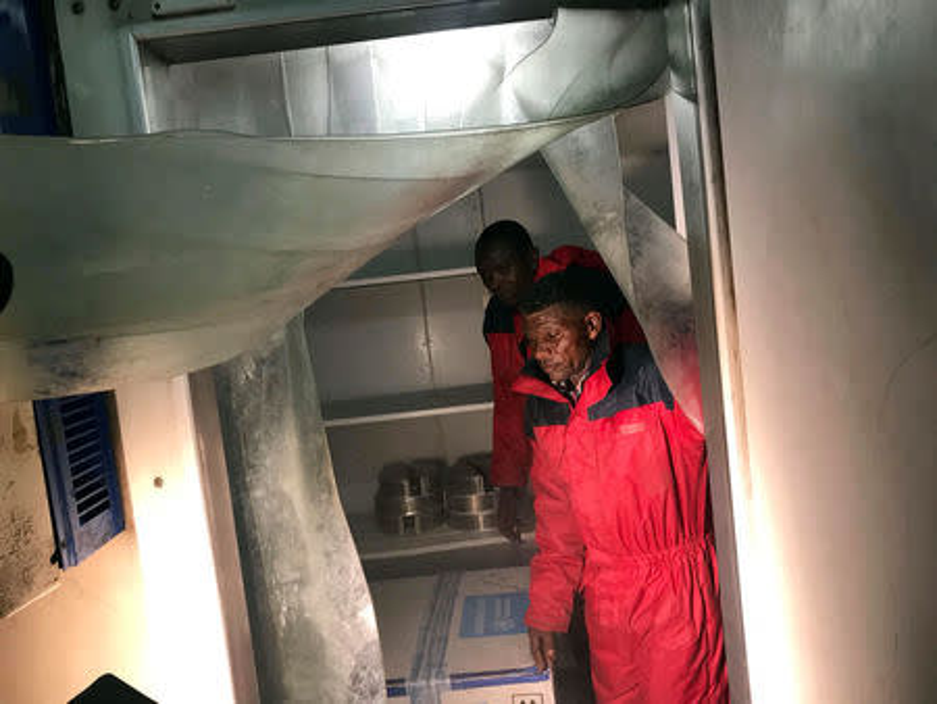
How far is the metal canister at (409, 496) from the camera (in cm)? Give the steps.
Endpoints: (409, 460), (409, 534)
Actual span ≈ 24.1 cm
Span in pixels = 534 − 460 = 74 px
Focal length ≈ 820 px
Depth = focal length × actual span / span in pixels = 820 × 24.1 / 74 = 267.1 cm
